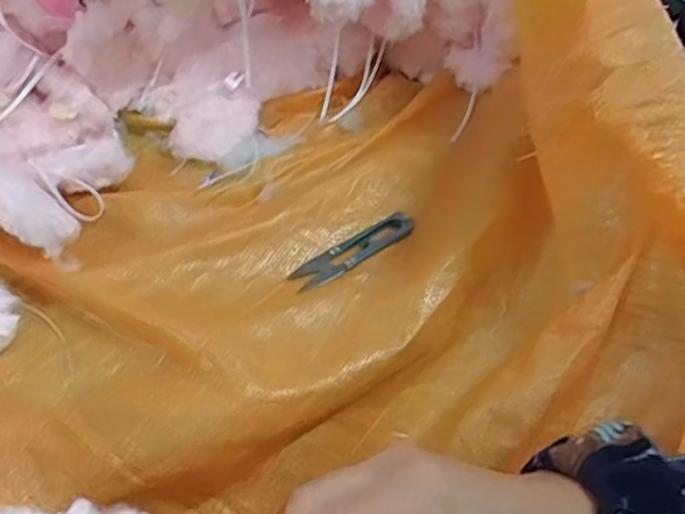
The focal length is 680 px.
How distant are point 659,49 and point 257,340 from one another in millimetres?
296

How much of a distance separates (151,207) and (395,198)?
180 mm

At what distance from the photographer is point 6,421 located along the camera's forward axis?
0.37m

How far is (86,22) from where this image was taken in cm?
48.8

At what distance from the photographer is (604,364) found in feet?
1.46

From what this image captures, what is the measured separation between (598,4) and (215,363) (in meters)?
0.31

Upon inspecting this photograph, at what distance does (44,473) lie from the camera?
0.35 metres

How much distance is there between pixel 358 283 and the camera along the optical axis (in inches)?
17.93

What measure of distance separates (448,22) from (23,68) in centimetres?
34.4

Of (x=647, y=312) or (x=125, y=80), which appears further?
(x=125, y=80)

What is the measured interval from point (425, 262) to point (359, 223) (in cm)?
5.6

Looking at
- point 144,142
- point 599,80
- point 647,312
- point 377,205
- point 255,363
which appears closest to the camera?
point 599,80

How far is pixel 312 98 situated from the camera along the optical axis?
0.60 meters

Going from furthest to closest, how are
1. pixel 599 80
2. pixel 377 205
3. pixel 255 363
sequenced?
pixel 377 205 > pixel 255 363 > pixel 599 80

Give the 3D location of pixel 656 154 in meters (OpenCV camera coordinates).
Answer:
(0.179, -0.058, 0.382)

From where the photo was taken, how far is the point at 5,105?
1.596ft

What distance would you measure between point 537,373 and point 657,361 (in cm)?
8.5

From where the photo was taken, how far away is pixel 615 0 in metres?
0.41

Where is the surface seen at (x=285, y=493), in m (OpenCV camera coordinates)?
(-0.037, 0.152, 0.435)

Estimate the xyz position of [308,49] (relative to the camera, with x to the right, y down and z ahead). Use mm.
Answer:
(-29, -180, 587)

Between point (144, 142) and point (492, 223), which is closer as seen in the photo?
point (492, 223)

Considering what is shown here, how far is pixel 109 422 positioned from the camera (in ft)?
1.22
